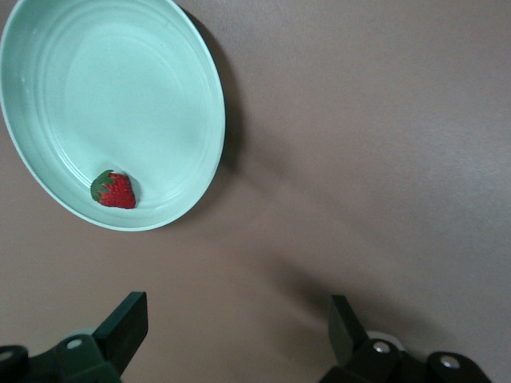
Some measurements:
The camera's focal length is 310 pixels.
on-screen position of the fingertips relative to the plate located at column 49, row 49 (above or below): Below
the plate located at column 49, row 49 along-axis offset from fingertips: 103 millimeters
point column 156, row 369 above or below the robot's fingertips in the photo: Below
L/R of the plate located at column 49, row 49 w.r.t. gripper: Left
